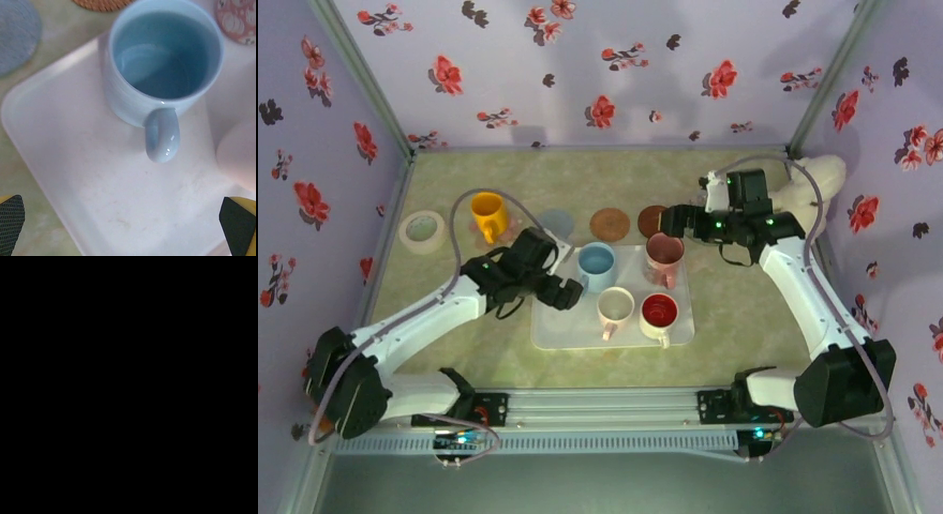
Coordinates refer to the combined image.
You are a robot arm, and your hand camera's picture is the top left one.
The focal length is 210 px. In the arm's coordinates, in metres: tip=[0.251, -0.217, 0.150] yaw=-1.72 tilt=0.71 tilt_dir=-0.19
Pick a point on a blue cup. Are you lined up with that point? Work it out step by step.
Blue cup: pixel (163, 59)
Spot straight below the gripper: (116, 179)
Offset right in the picture ≈ 0.052 m
Offset up in the picture ≈ 0.134 m
Picture right, in the arm's axes = (cos(yaw), sin(yaw)) = (cos(-1.72), sin(-1.72)) = (-0.149, -0.989)
Picture up, in the arm's axes = (-sin(yaw), cos(yaw)) = (0.989, -0.149)
Move = offset right · picture right + offset up · picture up = 0.052 · (-0.149, -0.989) + 0.134 · (0.989, -0.149) = (0.125, -0.071) m
Target = tip + move = (0.251, -0.217) + (0.125, -0.071) = (0.376, -0.288) m
Distance to move = √(0.125² + (-0.071)²) = 0.144 m
Lined up (within 0.02 m)? 0.144 ≥ 0.02, so no
